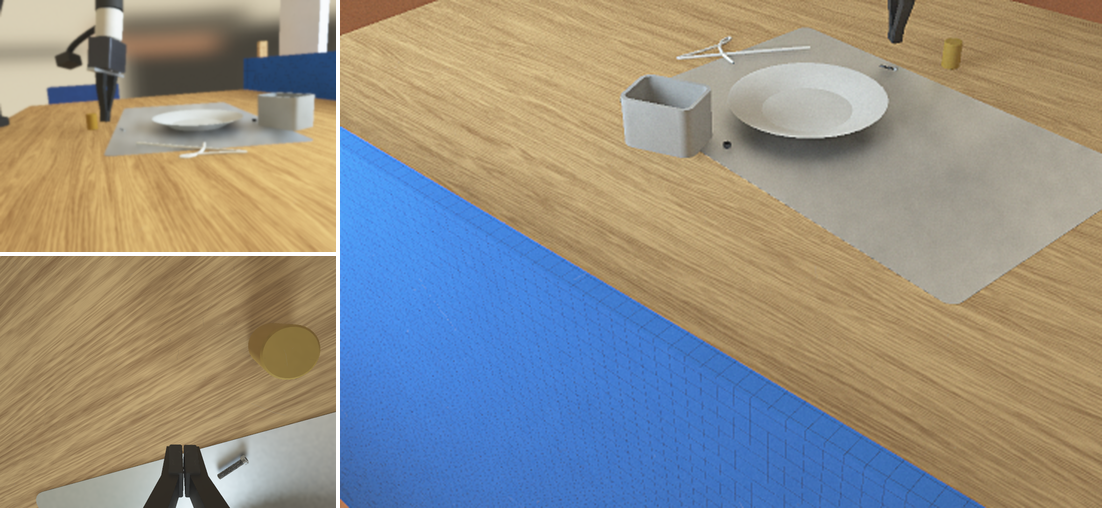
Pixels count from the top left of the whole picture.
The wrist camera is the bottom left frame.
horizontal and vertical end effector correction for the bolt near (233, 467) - 3.7 cm to the right; 2.1 cm down
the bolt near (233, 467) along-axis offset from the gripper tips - 1.6 cm
